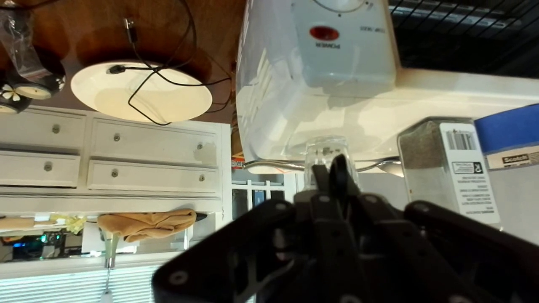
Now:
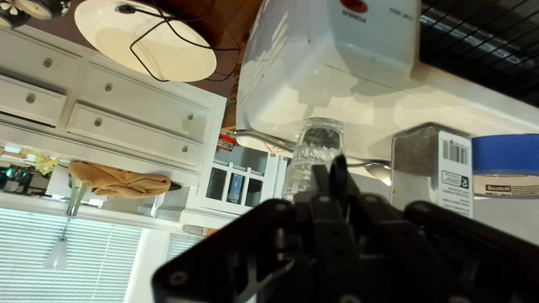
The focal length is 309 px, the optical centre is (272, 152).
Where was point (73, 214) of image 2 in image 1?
[111, 266]
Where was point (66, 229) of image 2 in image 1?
[108, 281]
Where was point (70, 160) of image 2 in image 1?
[96, 215]
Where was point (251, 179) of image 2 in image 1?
[272, 191]
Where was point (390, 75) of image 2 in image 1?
[376, 89]
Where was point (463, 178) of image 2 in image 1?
[475, 164]
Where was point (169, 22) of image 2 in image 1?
[159, 72]
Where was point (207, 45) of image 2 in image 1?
[199, 83]
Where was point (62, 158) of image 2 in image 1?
[89, 215]
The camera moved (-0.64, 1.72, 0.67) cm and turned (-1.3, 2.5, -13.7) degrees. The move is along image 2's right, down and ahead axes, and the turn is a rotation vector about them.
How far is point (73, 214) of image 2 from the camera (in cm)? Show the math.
Same point in image 1: (111, 266)
Lens distortion: small
Corrected for the turn = (111, 266) rotated by (1.3, -2.5, 13.7) degrees = (72, 217)
Shift in y = 217 - 214 = 3 px, too small to triangulate
Estimated depth ≈ 152.8 cm
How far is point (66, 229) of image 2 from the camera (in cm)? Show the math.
Same point in image 1: (108, 281)
Lens distortion: small
Corrected for the turn = (108, 281) rotated by (1.3, -2.5, 13.7) degrees = (66, 231)
Shift in y = 231 - 229 = 2 px, too small to triangulate
Estimated depth ≈ 153.7 cm
